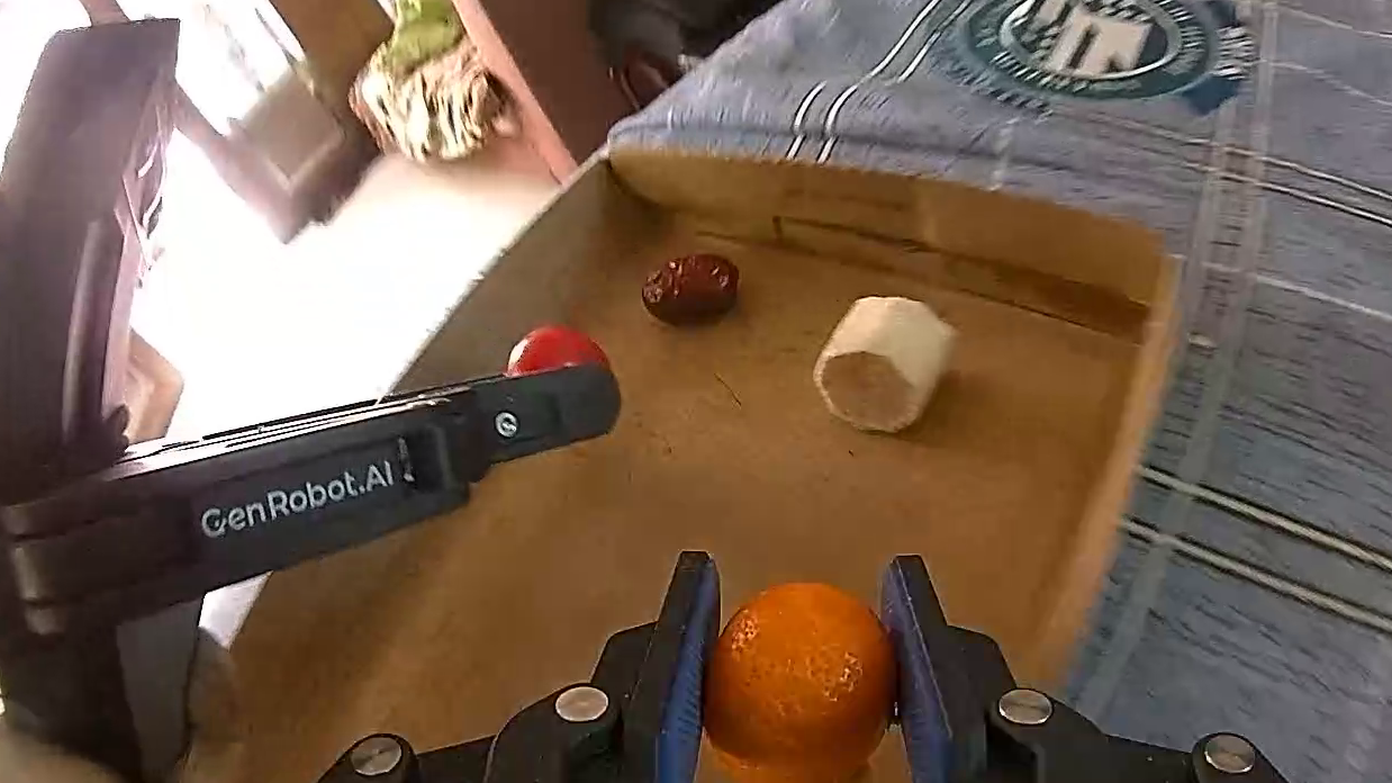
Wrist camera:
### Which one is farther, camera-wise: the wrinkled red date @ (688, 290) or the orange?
the wrinkled red date

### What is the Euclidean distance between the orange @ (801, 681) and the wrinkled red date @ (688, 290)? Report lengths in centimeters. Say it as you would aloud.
fifteen centimetres

